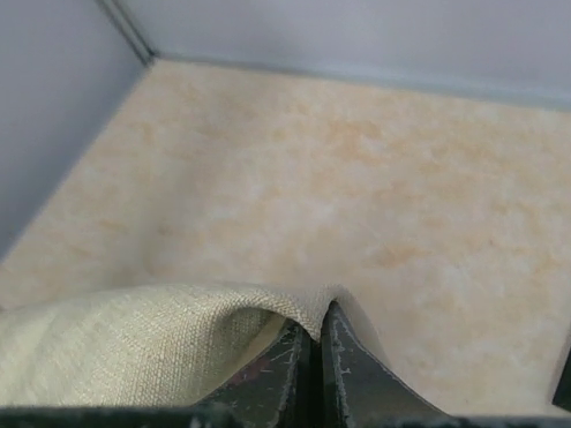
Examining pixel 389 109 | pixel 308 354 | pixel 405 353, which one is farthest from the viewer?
pixel 389 109

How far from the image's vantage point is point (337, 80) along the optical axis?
0.757 metres

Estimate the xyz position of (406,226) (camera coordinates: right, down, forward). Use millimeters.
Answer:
(144, 15, 579)

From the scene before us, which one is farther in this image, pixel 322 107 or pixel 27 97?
pixel 27 97

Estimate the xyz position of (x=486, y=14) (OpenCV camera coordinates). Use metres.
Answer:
(0.235, -0.233, 0.573)

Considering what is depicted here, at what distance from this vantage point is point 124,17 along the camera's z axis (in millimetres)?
918

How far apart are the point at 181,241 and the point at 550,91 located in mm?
515

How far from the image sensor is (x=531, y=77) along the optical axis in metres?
0.609

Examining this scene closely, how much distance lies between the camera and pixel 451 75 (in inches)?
26.33

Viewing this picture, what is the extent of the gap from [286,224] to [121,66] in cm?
51.9

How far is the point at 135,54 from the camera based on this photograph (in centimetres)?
97.6

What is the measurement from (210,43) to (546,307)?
0.672 meters

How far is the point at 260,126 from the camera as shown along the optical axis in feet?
2.480

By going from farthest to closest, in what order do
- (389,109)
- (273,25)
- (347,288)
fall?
(273,25)
(389,109)
(347,288)

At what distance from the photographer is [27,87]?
822mm

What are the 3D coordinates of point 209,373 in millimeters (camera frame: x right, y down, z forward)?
(-24, 51, 159)

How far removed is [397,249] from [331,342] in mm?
476

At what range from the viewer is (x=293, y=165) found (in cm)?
69.1

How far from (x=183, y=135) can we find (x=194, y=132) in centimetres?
1.8

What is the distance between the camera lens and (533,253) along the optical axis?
509 mm

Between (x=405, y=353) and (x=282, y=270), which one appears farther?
(x=282, y=270)

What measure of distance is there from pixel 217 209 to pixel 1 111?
1.244 ft

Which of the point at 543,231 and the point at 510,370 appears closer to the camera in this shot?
the point at 510,370
